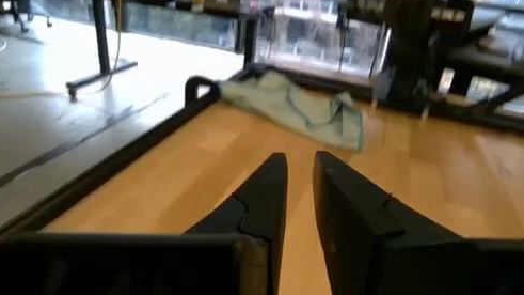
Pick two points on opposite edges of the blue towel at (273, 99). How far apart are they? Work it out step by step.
True size ≈ 29.4 cm
Edge pixels: (219, 84), (363, 126)
Size in pixels = √((363 - 219)² + (126 - 84)²) = 150 px
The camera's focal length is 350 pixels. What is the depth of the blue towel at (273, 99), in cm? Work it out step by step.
Distance from the camera = focal length × true size / size in pixels = 350 × 29.4 / 150 = 68.6 cm
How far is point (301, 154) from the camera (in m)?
0.55
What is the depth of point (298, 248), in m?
0.37
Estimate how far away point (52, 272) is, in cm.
3.5
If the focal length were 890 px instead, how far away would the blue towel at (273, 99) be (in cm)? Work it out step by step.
Distance from the camera = focal length × true size / size in pixels = 890 × 29.4 / 150 = 174.4 cm
